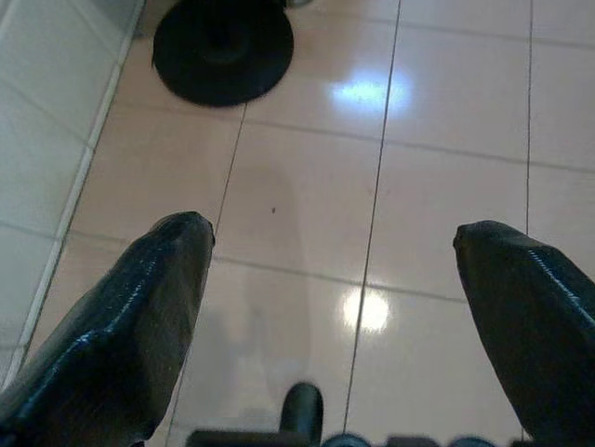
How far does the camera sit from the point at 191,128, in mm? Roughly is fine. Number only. 811
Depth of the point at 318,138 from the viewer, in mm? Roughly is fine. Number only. 800
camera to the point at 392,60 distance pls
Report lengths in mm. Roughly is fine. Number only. 847
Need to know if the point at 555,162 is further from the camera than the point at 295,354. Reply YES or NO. YES
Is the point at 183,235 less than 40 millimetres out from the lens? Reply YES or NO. NO
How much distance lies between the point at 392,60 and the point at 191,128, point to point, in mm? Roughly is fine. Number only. 470
